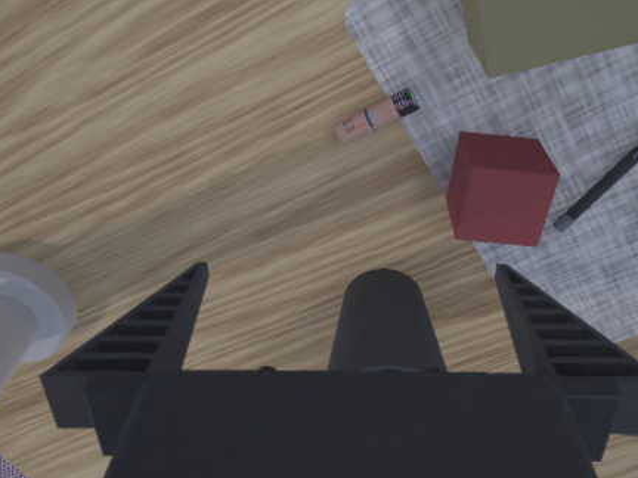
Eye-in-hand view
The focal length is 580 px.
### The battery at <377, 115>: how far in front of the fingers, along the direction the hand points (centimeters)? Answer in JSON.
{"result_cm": 17.7}

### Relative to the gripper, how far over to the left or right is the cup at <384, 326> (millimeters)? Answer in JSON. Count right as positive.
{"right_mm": 21}

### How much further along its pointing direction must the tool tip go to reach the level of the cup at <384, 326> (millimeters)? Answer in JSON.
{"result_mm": 128}

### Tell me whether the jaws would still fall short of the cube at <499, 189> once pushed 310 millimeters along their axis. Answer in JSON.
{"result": false}

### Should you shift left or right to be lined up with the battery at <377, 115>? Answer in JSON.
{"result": "right"}

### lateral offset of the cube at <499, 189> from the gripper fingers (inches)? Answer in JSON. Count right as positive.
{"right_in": 3.2}

